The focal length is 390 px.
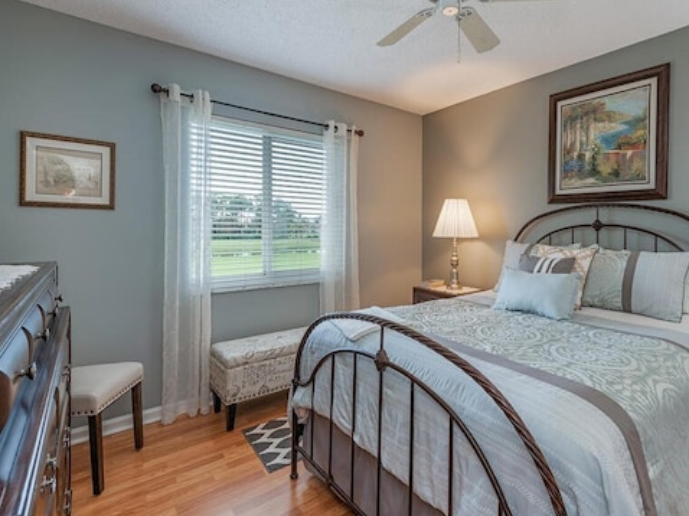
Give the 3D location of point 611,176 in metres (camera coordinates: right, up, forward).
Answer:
(1.97, 0.60, 2.62)

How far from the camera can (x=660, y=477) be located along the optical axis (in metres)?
1.10

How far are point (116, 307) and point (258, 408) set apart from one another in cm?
122

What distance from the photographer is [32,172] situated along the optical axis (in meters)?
2.54

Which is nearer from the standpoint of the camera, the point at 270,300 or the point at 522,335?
the point at 522,335

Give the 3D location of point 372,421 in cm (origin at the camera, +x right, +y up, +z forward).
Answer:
(13, -67, 168)

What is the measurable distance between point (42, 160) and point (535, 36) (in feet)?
10.6

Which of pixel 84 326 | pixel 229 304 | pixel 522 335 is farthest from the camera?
pixel 229 304

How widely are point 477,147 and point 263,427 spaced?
3.01 metres

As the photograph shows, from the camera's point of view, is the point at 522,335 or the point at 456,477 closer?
the point at 456,477

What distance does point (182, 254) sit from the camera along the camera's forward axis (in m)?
2.94

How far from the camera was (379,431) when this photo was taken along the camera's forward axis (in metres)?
1.61

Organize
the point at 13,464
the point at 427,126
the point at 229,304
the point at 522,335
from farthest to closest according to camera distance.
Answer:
1. the point at 427,126
2. the point at 229,304
3. the point at 522,335
4. the point at 13,464

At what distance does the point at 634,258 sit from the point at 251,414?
9.27 feet

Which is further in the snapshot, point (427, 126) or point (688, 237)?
point (427, 126)

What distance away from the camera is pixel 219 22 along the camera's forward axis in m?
2.51

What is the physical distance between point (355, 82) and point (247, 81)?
0.91 meters

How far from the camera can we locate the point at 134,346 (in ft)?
9.52

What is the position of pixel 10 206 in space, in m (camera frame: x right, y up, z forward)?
(-1.91, 0.31, 2.51)

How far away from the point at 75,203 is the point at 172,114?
0.83m

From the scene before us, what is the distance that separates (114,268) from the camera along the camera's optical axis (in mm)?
2812

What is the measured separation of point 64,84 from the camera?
2.58 m

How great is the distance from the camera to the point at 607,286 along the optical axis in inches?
90.2
